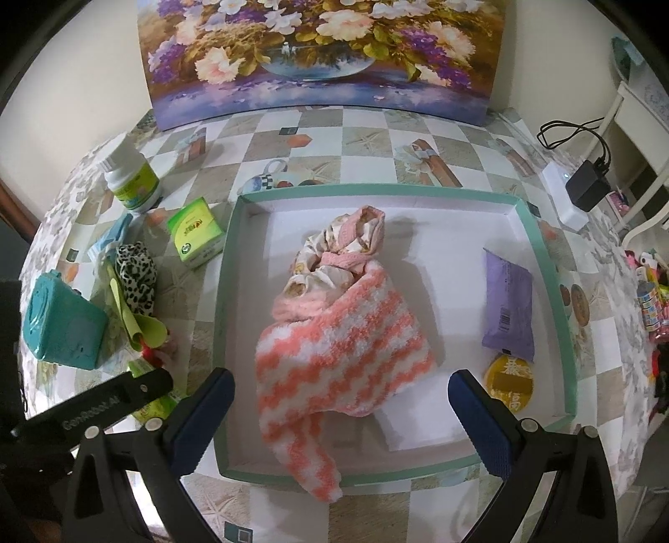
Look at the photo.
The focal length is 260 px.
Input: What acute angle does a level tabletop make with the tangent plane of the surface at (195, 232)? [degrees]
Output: 2 degrees.
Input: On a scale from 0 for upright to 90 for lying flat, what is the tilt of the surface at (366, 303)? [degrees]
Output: 59 degrees.
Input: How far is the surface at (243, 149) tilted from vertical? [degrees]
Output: 90 degrees.
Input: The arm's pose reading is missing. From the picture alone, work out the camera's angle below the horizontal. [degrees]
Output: 63 degrees.
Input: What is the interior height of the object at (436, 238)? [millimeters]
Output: 24 mm.
